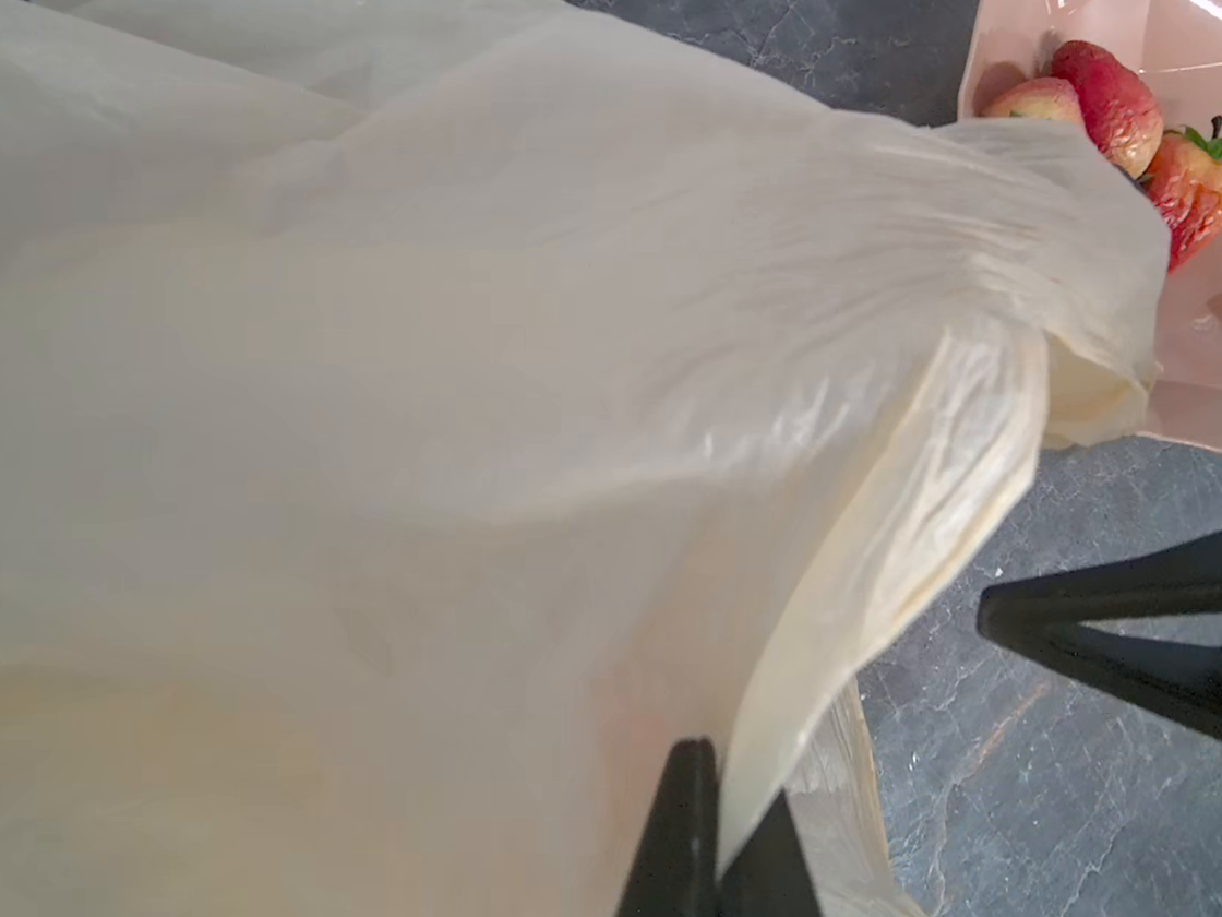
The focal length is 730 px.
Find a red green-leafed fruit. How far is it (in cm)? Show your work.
Location: (1118, 105)
Edges: (1066, 42), (1152, 157)
Size in the image = sqrt((1152 - 1066)^2 + (157 - 42)^2) = 144 px
Actual size: about 6.9 cm
Distance = focal length * actual size / size in the image = 730 * 6.9 / 144 = 35.0 cm
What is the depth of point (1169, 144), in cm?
38.2
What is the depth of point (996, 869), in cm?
33.9
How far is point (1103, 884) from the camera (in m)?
0.364
